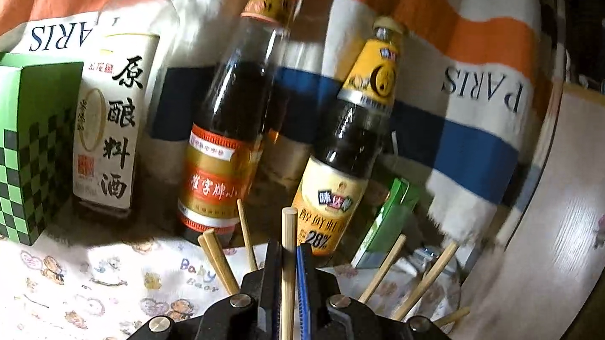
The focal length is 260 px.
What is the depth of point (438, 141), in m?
0.277
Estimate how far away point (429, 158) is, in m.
0.286
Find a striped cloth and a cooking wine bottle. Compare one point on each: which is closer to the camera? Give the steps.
Striped cloth: at (469, 97), depth ≈ 23.3 cm
Cooking wine bottle: at (224, 147), depth ≈ 18.8 cm
Compare the depths: 18.8 < 23.3
Answer: cooking wine bottle
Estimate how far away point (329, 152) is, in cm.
21.4
